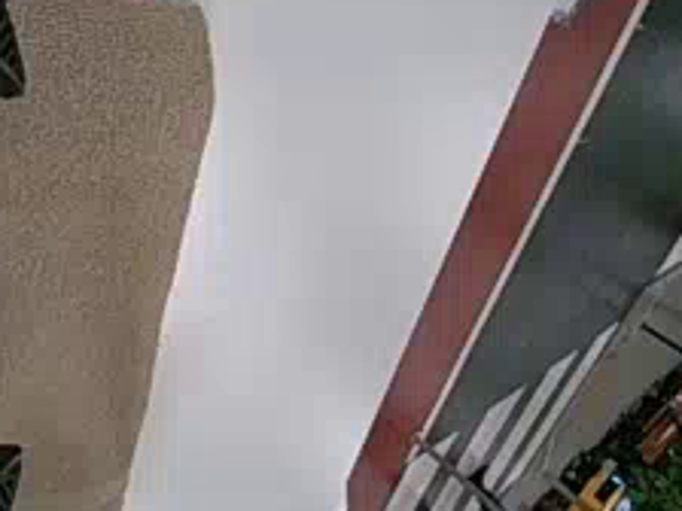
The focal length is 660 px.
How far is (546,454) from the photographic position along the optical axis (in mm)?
6963

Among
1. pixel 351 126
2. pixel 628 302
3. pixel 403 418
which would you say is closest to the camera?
pixel 351 126

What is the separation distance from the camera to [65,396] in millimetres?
341

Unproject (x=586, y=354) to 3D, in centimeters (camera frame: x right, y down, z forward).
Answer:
(209.6, 85.8, 583.1)

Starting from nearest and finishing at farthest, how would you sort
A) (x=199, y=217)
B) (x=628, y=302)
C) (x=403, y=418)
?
(x=199, y=217) < (x=403, y=418) < (x=628, y=302)

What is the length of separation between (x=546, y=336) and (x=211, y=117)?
4.523m

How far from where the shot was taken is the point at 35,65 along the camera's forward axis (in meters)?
0.239

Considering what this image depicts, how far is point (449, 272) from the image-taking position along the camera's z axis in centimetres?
296.1

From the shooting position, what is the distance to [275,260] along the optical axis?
440 millimetres

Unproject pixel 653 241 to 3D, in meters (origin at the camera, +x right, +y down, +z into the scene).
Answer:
(2.420, -0.103, 5.334)

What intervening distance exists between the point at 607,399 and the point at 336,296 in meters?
7.862

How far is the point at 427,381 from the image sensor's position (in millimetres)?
3467

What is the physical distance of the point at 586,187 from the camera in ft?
11.662

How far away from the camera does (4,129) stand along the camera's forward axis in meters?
0.244

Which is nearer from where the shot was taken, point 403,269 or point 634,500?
point 403,269

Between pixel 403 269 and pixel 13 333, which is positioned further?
pixel 403 269

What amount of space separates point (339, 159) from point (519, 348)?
4.014m

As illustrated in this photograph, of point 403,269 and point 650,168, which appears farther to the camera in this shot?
point 650,168

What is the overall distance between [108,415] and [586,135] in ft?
10.332

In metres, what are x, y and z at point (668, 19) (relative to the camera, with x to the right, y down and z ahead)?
(1.474, -1.068, 3.116)

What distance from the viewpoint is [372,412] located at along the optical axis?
0.725 meters

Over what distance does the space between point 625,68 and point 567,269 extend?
1401mm

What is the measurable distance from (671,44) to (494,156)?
1.334 metres
